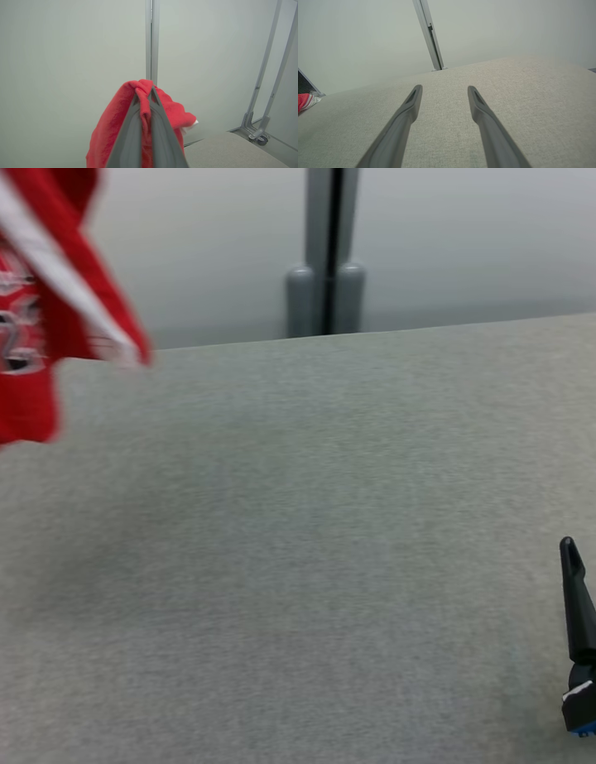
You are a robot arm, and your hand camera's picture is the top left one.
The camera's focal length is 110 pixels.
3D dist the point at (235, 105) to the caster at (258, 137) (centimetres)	33.3
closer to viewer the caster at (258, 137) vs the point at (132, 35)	point at (132, 35)
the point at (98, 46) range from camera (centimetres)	50.0
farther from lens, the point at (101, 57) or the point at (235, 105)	point at (235, 105)
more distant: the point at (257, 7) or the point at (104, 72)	point at (257, 7)
